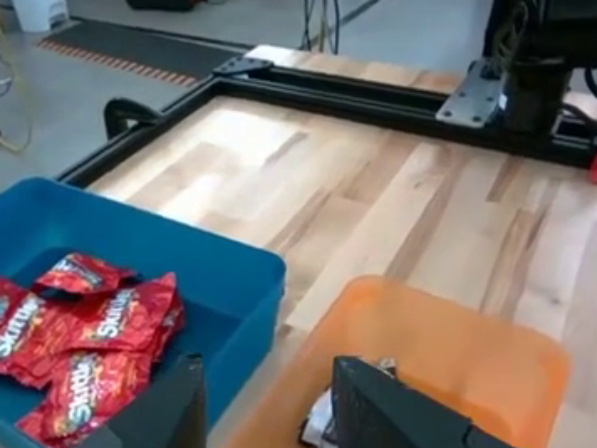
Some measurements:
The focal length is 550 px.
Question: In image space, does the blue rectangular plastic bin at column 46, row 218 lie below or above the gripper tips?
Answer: Above.

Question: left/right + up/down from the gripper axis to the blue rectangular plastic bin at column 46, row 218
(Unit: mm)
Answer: Left by 166 mm and down by 54 mm.

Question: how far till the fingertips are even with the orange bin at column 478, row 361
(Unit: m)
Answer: Roughly 0.197 m.

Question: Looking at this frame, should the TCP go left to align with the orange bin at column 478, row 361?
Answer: No.

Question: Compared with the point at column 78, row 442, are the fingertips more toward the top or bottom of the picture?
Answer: Top.

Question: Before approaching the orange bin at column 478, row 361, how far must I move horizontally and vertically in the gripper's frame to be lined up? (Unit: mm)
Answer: Right by 145 mm and down by 101 mm.

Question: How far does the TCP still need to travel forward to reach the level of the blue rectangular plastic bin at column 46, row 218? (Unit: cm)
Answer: Roughly 37.1 cm.

